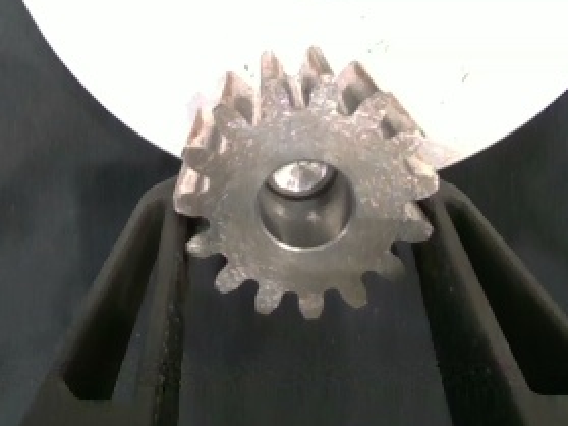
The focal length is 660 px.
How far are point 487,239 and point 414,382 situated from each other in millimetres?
92

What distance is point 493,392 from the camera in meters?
0.083

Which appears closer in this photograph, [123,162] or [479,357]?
[479,357]

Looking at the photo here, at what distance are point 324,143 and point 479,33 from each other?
0.059 m

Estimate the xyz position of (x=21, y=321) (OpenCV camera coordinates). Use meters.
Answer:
(-0.073, 0.030, 0.179)

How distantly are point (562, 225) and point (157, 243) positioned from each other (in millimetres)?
105

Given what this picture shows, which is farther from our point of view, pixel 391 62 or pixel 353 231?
pixel 391 62

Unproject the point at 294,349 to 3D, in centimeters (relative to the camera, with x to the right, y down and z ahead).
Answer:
(0.3, 3.7, 18.0)

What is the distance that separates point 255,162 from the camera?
10.2 cm

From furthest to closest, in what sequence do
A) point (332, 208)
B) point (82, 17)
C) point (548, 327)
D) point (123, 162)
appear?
point (123, 162)
point (82, 17)
point (332, 208)
point (548, 327)

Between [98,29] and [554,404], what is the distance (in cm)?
11.3

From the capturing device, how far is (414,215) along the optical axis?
0.106 metres

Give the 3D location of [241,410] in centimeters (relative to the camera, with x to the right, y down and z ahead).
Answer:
(-1.2, 5.7, 18.8)

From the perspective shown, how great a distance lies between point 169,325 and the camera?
87mm

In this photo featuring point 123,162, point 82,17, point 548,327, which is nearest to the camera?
point 548,327

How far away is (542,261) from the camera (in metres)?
0.167

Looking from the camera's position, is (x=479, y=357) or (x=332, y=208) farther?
(x=332, y=208)

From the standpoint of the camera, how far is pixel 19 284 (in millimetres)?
175

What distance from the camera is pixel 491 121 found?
14.8cm

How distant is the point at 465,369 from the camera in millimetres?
93

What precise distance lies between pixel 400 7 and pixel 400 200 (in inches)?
2.10

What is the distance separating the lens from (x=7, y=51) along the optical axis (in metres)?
0.150

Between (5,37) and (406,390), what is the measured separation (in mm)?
137
